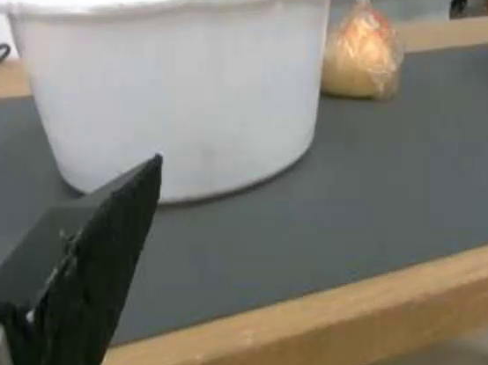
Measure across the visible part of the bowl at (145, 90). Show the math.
True span: about 18.1 cm
Opposite edges: (32, 95), (319, 84)
Span in the image = sqrt((319 - 32)^2 + (95 - 84)^2) = 287 px
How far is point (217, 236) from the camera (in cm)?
24.1
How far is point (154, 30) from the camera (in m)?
0.217
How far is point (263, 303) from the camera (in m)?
0.199
